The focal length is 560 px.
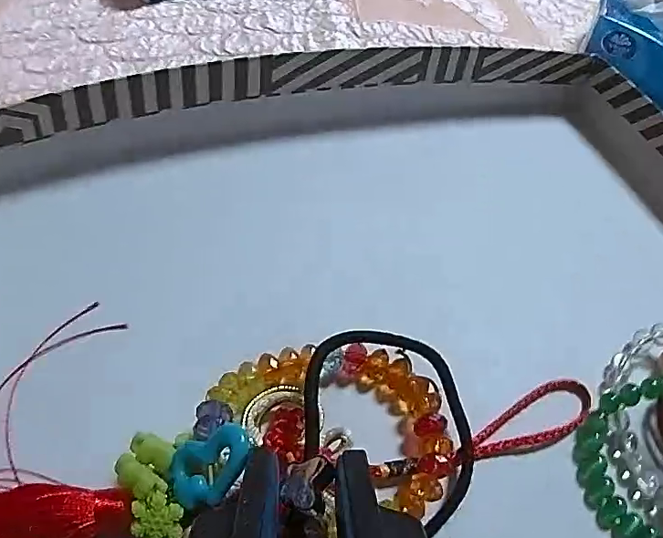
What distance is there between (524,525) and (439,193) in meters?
0.130

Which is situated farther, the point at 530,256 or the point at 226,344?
the point at 530,256

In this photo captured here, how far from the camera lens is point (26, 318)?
0.522 ft

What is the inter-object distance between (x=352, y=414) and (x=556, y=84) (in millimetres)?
213

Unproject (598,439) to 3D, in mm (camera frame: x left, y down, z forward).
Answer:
(-85, 52, 157)

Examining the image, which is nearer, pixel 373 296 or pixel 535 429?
pixel 535 429

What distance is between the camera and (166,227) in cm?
18.9

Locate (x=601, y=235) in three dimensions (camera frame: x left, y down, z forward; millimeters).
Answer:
(-115, -17, 221)

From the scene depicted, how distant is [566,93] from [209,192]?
7.78 inches

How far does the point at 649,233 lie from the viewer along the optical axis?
22.9 centimetres

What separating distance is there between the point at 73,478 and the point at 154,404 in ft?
0.102

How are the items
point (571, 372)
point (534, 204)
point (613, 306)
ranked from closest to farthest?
1. point (571, 372)
2. point (613, 306)
3. point (534, 204)

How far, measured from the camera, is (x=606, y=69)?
0.260 meters

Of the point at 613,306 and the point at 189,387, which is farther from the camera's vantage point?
the point at 613,306

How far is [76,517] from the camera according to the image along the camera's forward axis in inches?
4.60

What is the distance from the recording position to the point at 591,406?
0.166 meters

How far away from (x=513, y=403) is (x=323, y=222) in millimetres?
90

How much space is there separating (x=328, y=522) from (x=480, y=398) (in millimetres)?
68

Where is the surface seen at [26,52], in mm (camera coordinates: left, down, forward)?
(172, -130, 273)

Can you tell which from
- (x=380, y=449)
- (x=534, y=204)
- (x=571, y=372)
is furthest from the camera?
(x=534, y=204)

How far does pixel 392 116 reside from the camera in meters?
0.247

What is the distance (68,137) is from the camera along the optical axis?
0.632ft

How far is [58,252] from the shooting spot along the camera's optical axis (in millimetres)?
177
